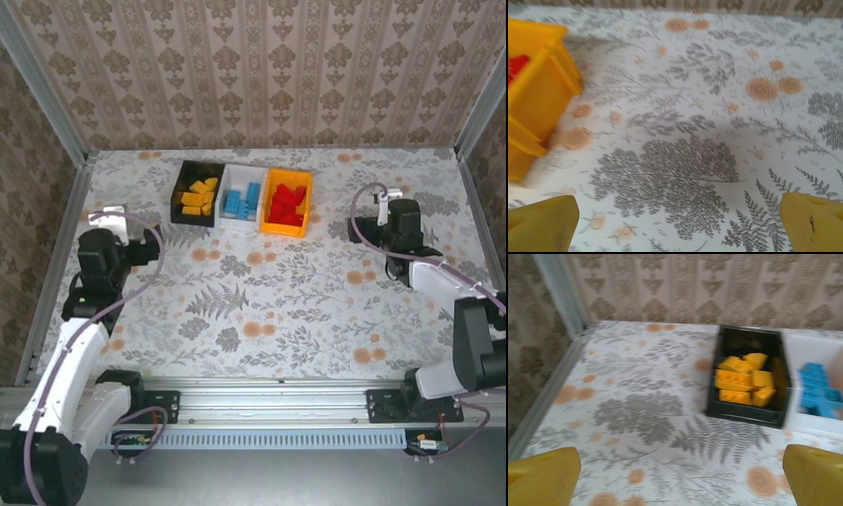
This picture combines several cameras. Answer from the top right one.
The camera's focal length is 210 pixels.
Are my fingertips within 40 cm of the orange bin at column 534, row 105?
yes
